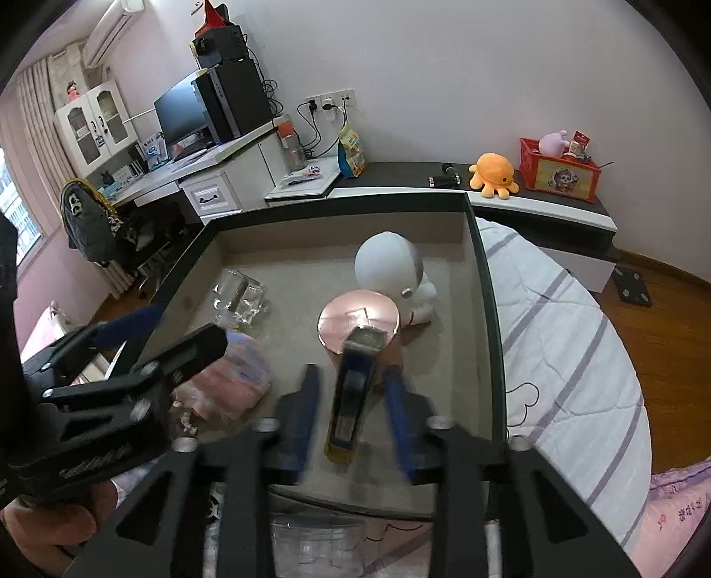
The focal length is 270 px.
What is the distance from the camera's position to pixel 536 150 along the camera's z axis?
0.80m

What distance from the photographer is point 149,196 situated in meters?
1.09

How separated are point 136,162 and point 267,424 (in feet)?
8.60

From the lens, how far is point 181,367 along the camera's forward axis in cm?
9.7

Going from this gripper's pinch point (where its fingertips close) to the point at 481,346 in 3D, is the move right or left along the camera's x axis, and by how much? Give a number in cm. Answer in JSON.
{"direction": "right", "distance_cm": 7.9}

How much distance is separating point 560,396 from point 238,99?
1.34 meters

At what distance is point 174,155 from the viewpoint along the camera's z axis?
4.727 feet

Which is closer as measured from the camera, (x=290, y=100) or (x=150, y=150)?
(x=290, y=100)

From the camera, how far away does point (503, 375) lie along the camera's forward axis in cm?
10.7

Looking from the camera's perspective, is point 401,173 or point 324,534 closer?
point 324,534

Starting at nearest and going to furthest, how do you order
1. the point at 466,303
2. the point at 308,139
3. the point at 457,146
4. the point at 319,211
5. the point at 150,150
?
the point at 466,303 → the point at 319,211 → the point at 457,146 → the point at 308,139 → the point at 150,150

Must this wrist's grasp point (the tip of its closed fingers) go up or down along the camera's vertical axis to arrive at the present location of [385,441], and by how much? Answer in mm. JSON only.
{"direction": "down", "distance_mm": 46}

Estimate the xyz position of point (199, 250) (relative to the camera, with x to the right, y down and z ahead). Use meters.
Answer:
(-0.169, -0.061, 0.269)

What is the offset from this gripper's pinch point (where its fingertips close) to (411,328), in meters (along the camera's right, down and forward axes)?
(0.044, -0.019, 0.069)

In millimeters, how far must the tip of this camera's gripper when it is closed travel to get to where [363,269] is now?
69

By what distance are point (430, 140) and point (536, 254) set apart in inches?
42.32

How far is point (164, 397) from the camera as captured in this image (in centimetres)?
8.1

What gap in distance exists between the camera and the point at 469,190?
871mm

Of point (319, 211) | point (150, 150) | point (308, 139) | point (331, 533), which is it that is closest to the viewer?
point (331, 533)

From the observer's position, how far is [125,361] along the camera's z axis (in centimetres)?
17.6

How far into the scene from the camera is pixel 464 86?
778mm

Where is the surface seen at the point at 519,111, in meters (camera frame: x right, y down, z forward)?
(0.697, -0.799, 0.758)

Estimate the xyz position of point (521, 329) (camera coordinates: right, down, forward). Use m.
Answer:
(0.127, 0.018, 0.174)

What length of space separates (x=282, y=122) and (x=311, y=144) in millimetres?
196

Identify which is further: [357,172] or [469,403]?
[357,172]

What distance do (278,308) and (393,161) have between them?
1184 mm

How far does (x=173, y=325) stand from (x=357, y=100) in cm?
121.4
